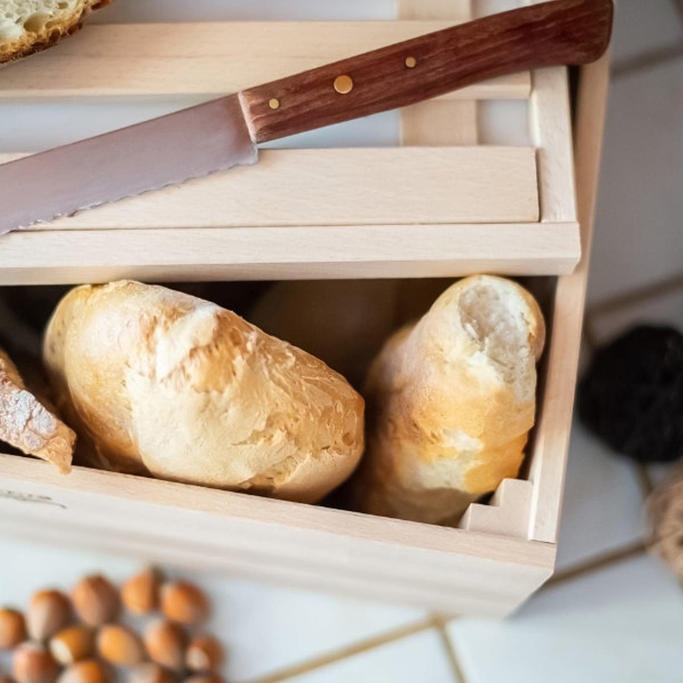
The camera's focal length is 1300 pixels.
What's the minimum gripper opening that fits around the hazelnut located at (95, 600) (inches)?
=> Around 0.7 inches
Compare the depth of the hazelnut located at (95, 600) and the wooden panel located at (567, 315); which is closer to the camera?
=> The wooden panel
